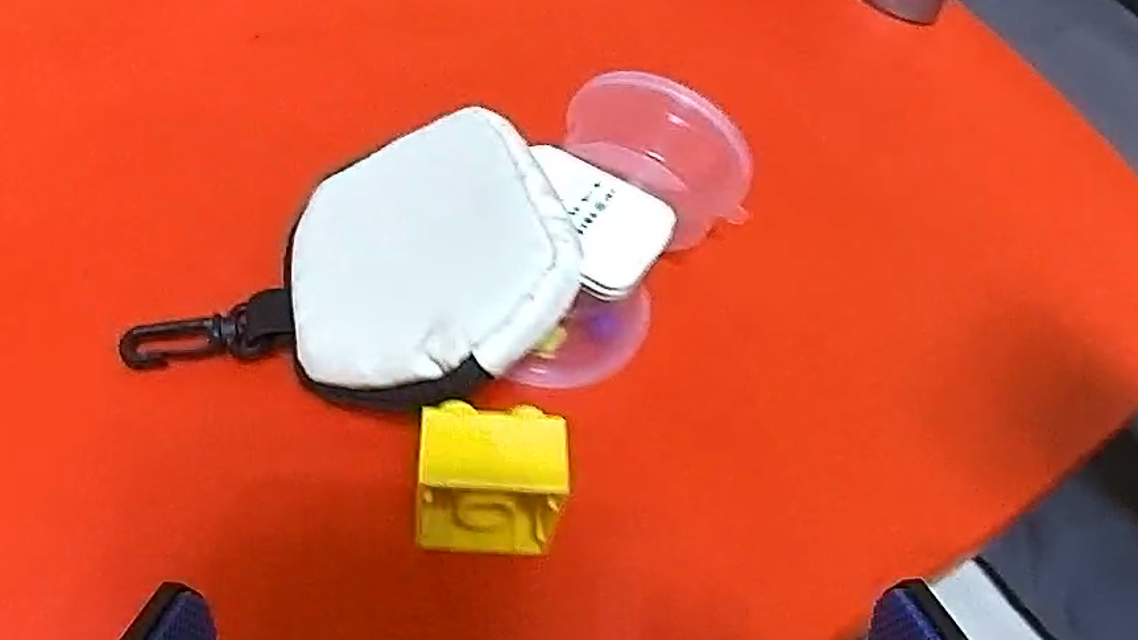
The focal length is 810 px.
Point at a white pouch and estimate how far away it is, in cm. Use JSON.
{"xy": [430, 259], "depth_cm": 19.4}
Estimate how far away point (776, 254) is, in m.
0.270
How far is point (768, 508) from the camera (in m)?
0.211
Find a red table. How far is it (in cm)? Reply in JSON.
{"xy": [8, 272], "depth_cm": 21.4}
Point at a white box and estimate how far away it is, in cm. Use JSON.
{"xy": [615, 219], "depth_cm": 22.0}
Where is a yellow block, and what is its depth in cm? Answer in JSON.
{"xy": [492, 477], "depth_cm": 16.8}
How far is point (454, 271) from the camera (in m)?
0.189
